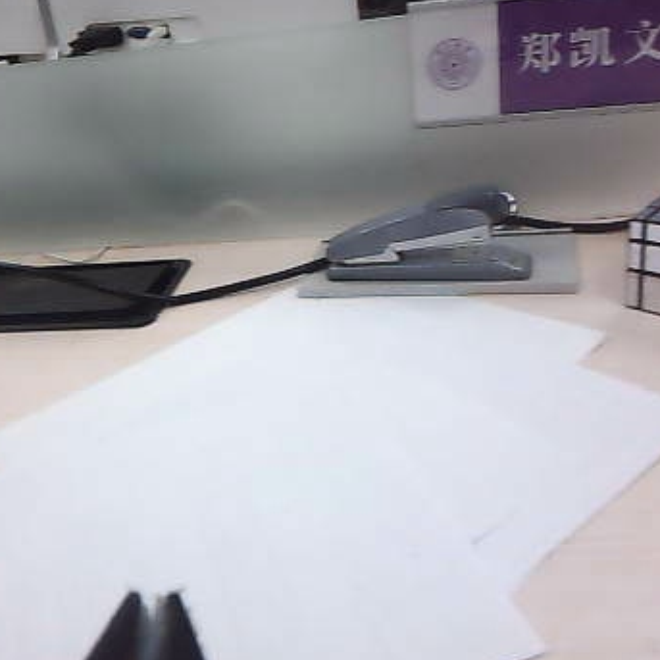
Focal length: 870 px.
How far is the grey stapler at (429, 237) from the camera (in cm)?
59.5
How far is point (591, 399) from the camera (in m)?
0.444
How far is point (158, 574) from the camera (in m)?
0.379
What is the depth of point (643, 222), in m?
0.496
